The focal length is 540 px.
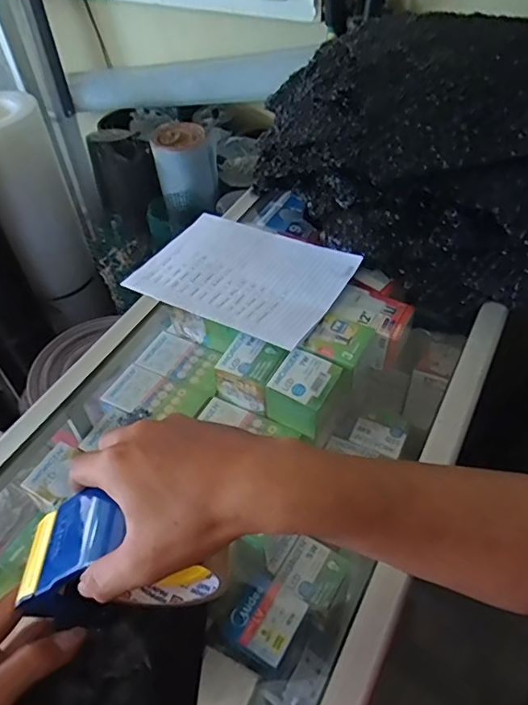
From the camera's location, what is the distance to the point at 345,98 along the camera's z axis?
25.53 inches

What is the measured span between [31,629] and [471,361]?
0.449 meters

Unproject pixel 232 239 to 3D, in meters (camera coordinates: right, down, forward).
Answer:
(-0.042, -0.152, 0.719)

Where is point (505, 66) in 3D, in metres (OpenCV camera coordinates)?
(0.283, -0.336, 0.629)

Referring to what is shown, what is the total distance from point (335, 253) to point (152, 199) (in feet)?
1.872

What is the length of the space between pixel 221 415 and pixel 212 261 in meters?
0.205

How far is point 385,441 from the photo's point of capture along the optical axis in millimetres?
651

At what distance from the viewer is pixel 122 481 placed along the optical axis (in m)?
0.288

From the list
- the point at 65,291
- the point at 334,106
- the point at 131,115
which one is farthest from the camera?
the point at 65,291

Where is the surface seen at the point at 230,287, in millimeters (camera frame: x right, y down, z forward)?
(-41, -80, 659)

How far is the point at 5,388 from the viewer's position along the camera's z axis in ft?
4.723

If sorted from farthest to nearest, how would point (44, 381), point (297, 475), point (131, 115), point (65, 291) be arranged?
point (65, 291) > point (131, 115) > point (44, 381) > point (297, 475)

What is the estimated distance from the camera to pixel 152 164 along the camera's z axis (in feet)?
3.557

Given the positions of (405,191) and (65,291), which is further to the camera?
(65,291)

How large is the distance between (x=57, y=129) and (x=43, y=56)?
20.0cm

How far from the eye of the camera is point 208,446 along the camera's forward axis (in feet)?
0.942

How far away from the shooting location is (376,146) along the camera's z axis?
608mm

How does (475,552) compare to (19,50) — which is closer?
(475,552)

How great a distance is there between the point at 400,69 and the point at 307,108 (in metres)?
0.120

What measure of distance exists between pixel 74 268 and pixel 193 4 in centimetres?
73.3

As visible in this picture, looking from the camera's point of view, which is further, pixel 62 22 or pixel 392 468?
pixel 62 22

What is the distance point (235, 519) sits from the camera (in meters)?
0.269

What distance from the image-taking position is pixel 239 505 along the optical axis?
0.270 meters
